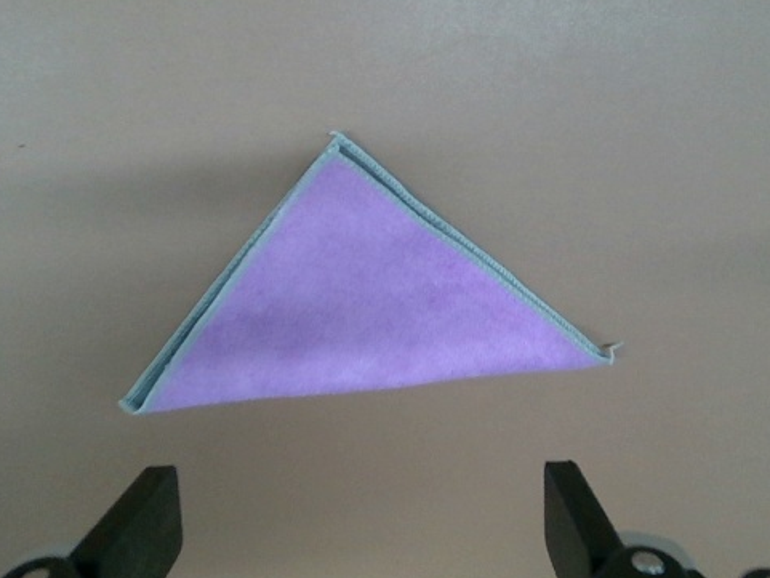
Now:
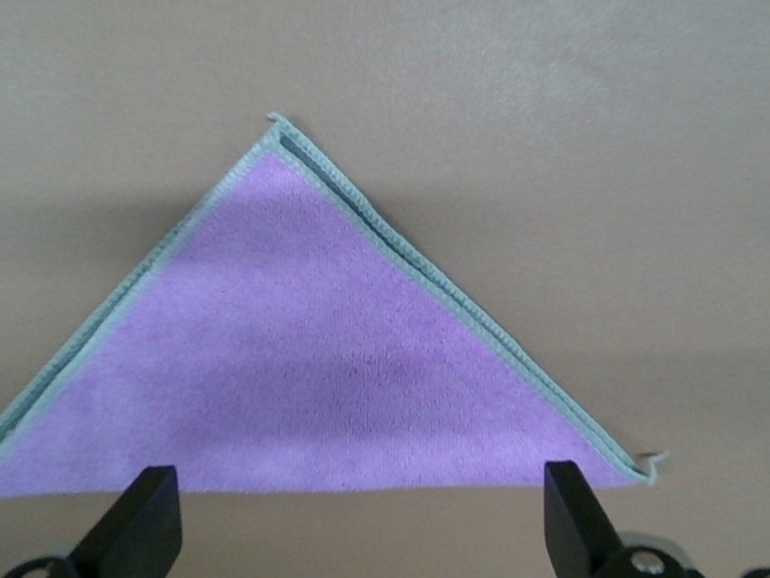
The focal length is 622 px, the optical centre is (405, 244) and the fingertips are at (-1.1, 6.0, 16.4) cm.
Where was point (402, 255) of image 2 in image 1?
[429, 221]
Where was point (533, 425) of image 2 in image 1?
[528, 330]
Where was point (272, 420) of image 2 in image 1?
[347, 342]
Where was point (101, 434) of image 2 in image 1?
[229, 362]
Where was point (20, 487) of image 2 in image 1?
[177, 402]
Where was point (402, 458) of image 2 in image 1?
[439, 360]
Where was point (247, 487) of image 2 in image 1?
[332, 390]
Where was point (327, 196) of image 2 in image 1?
[374, 185]
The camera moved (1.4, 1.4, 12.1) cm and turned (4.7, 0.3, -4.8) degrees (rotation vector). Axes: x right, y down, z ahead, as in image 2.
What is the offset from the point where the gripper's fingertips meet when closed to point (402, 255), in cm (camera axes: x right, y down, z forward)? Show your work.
In image 1: (429, 221)
Lens distortion: small
Without the rotation = (429, 221) rotated by (-4.7, -0.3, 4.8) degrees = (425, 274)
Disparity in x = 425 - 402 = 23 px
Pixels from centre = 425 - 405 = 20 px
Depth = (focal length · move right - pixels from centre · move ahead) / disparity = (622 · 1.4 - 20 · 12.1) / 23 = (870.8 - 242) / 23 = 628.8 / 23 = 27.3 cm
Right of the camera = (x - centre x) · depth / focal length = (402 - 405) · 27.3 / 622 = -0.1 cm
Down from the camera = (y - centre y) · depth / focal length = (255 - 244) · 27.3 / 622 = 0.5 cm
From the fingertips = (right, down, depth) - fingertips = (-0.1, 0.5, 27.3) - (-1.1, 6.0, 16.4) = (1.0, -5.5, 10.9) cm
Would the fingertips close on that exact spot? no
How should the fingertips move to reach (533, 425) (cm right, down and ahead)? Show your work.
In image 1: (528, 330)
Lens distortion: small
Without the rotation = (528, 330) rotated by (-4.7, -0.3, 4.8) degrees = (517, 393)
Disparity in y = 393 - 425 = -32 px
Pixels from centre = 393 - 244 = 149 px
Depth = (focal length · move down - pixels from centre · move ahead) / disparity = (622 · 1.4 - 149 · 12.1) / (-32) = (870.8 - 1802.9) / (-32) = -932.1 / (-32) = 29.1 cm
Right of the camera = (x - centre x) · depth / focal length = (533 - 405) · 29.1 / 622 = 6.0 cm
Down from the camera = (y - centre y) · depth / focal length = (425 - 244) · 29.1 / 622 = 8.5 cm
From the fingertips = (right, down, depth) - fingertips = (6.0, 8.5, 29.1) - (-1.1, 6.0, 16.4) = (7.1, 2.5, 12.7) cm
Would the fingertips close on that exact spot? no
